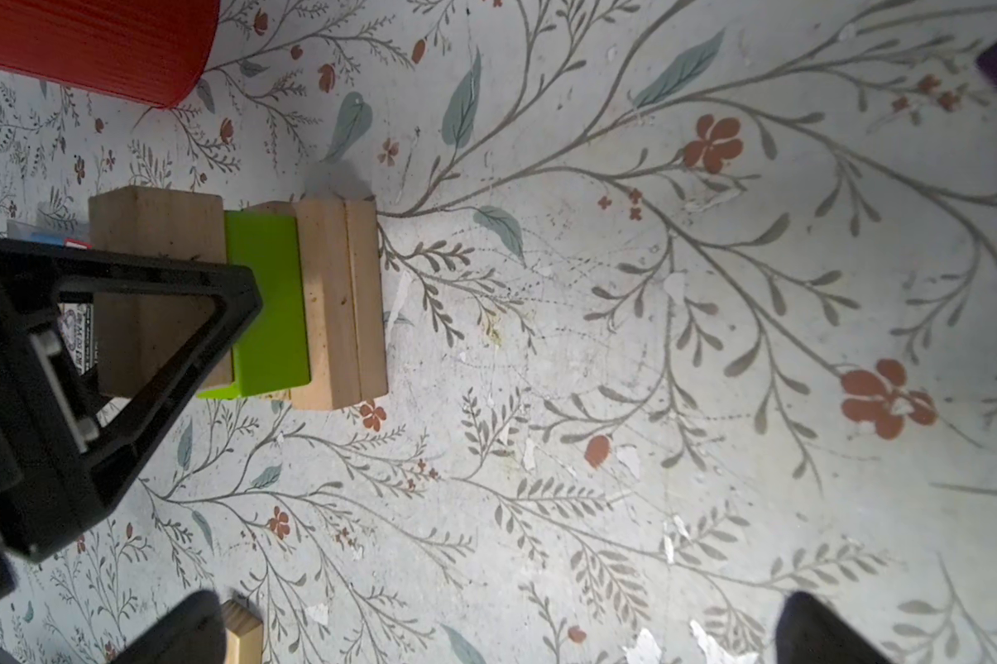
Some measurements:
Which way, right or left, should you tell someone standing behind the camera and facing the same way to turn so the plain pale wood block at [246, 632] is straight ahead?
Left.
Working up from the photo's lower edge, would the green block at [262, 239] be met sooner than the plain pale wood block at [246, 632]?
No.
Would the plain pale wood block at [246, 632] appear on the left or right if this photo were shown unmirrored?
Left.
